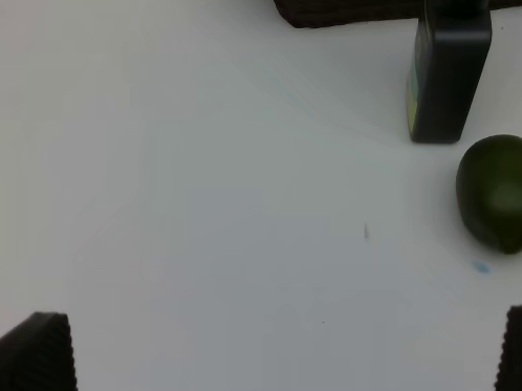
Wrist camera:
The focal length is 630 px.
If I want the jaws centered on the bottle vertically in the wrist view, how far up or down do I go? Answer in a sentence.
Measured in the wrist cam image, the bottle's vertical distance from the end effector's aim line is 0.002 metres up.
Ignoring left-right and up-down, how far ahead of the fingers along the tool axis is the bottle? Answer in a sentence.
The approach depth from the fingertips to the bottle is about 0.266 metres.
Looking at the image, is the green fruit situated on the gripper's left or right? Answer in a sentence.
In the photo, the green fruit is found to the right of the gripper.
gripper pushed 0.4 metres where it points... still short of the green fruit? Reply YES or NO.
NO.
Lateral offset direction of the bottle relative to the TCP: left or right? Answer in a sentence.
To bring the tool in line with the bottle, nudge it right.
